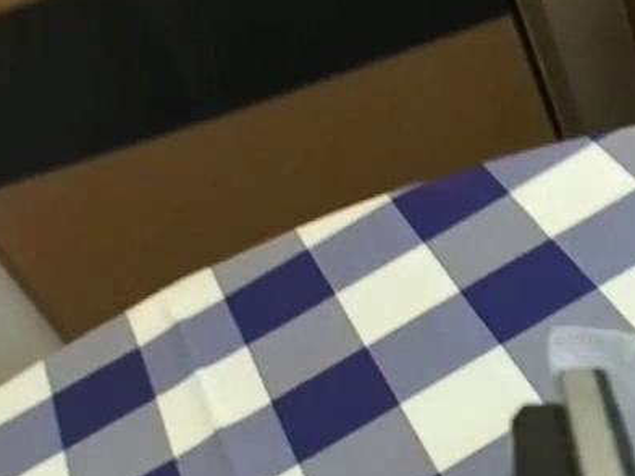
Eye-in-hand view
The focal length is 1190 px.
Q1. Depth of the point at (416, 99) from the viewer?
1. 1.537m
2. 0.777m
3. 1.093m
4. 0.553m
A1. 3.

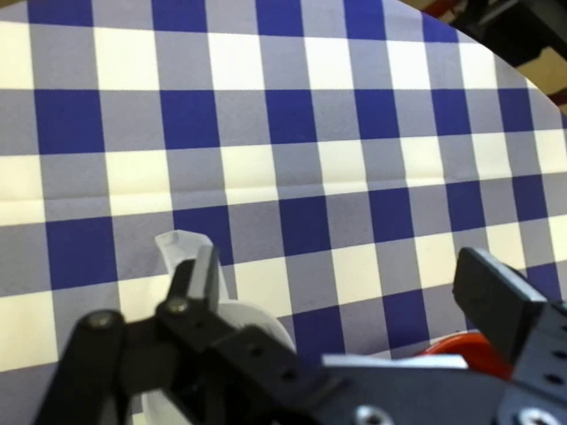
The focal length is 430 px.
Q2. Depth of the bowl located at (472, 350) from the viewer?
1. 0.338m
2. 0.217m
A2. 1.

